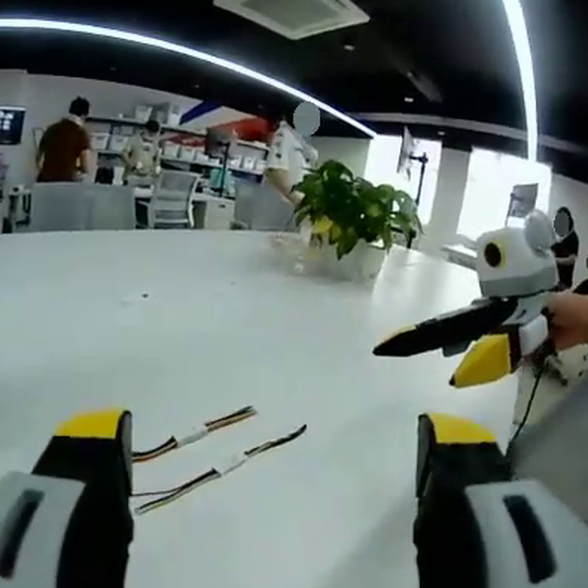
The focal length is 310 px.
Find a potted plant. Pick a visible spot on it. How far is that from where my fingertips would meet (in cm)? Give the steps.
Where the fingertips would meet: pixel (275, 391), depth: about 12.4 cm
Potted plant: pixel (358, 216), depth: about 82.9 cm
Forward = object depth - fingertip depth = 82.9 - 12.4 = 70.5 cm
Right of the fingertips: about 21.0 cm
Down from the fingertips: about -19.6 cm
Total distance = sqrt(forward^2 + right^2 + down^2) = sqrt(70.5^2 + 21.0^2 + (-19.6)^2) = 76.1 cm
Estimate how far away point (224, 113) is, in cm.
578.4
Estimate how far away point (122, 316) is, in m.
0.442
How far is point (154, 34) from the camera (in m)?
3.088
